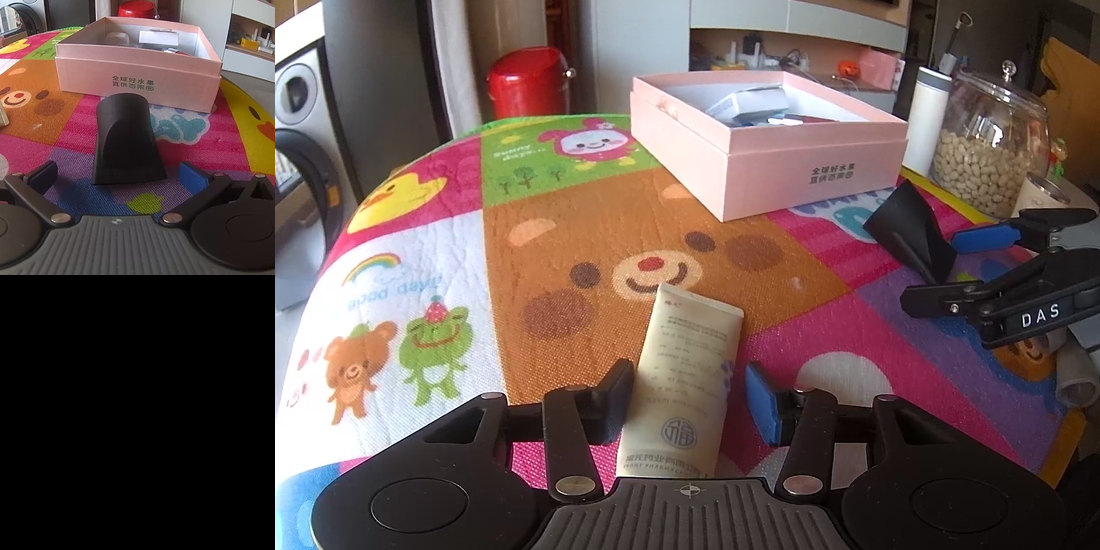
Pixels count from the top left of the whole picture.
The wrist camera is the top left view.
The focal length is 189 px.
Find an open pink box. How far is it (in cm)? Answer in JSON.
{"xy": [137, 73], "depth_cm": 20.6}
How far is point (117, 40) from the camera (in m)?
0.332
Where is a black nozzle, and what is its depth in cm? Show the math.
Pixel: (127, 139)
Opposite edges: (124, 93), (129, 183)
Size in pixels = sqrt((129 - 124)^2 + (183 - 93)^2) = 90 px
Physical size ≈ 7.2 cm
Distance from the camera = focal length * physical size / size in pixels = 189 * 7.2 / 90 = 15.1 cm
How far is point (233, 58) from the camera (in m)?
1.476
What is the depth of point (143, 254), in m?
0.040
